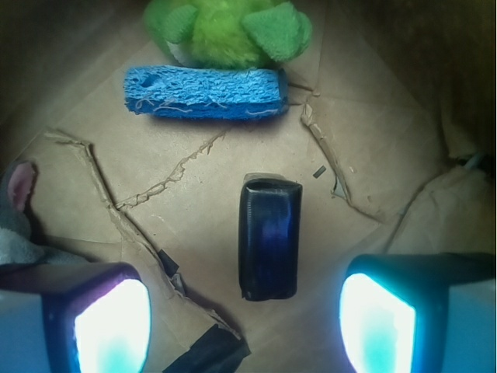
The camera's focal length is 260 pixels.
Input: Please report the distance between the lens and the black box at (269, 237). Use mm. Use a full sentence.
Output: Looking through the camera, the black box at (269, 237) is about 97 millimeters away.
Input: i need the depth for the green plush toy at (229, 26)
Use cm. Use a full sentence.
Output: The depth of the green plush toy at (229, 26) is 8.5 centimeters.
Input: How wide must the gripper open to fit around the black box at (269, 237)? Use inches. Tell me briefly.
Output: The width of the black box at (269, 237) is 0.9 inches.
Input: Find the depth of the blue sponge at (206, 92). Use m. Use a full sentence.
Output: The z-distance from the camera to the blue sponge at (206, 92) is 0.106 meters.
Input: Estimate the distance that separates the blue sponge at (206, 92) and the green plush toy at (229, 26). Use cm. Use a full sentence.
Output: The vector from the blue sponge at (206, 92) to the green plush toy at (229, 26) has a length of 2.8 centimeters.
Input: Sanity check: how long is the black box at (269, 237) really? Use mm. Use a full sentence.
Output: The object referred to as the black box at (269, 237) is roughly 48 millimeters long.
